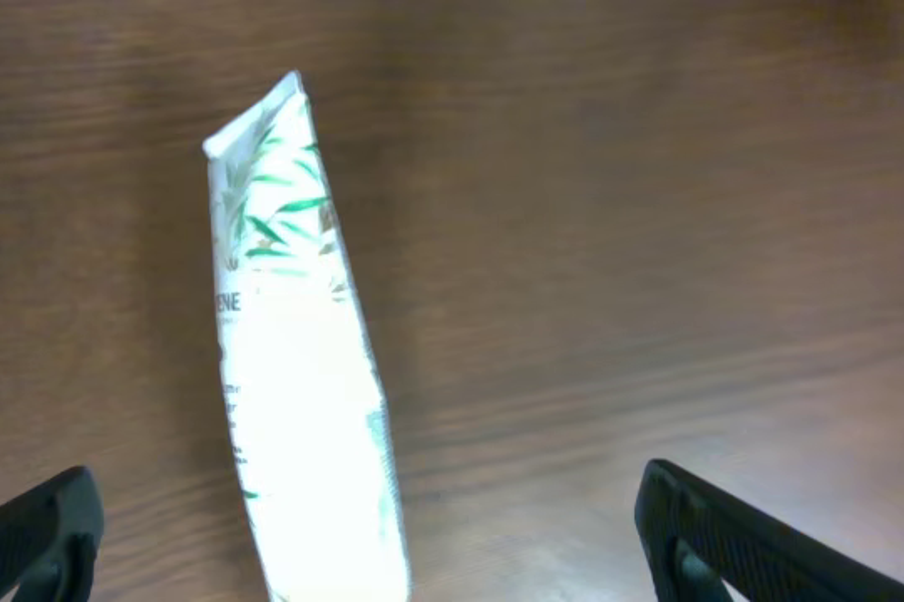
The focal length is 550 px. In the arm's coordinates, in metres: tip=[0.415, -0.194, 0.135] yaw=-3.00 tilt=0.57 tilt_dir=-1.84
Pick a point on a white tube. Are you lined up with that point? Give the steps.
White tube: at (302, 390)
Spot straight below the gripper: (303, 419)
Gap right in the picture ≈ -0.001 m
Gap up in the picture ≈ 0.009 m
Picture right, in the arm's axes = (cos(yaw), sin(yaw)) = (cos(-3.00), sin(-3.00)) = (-0.990, -0.141)
Picture up, in the arm's axes = (-sin(yaw), cos(yaw)) = (0.141, -0.990)
Move = gap right × picture right + gap up × picture up = -0.001 × (-0.990, -0.141) + 0.009 × (0.141, -0.990) = (0.002, -0.009) m
New position = tip + move = (0.415, -0.194) + (0.002, -0.009) = (0.417, -0.203) m
Distance to move = √(0.002² + (-0.009)²) = 0.009 m
Lined up (within 0.02 m)? 0.009 < 0.02, so yes
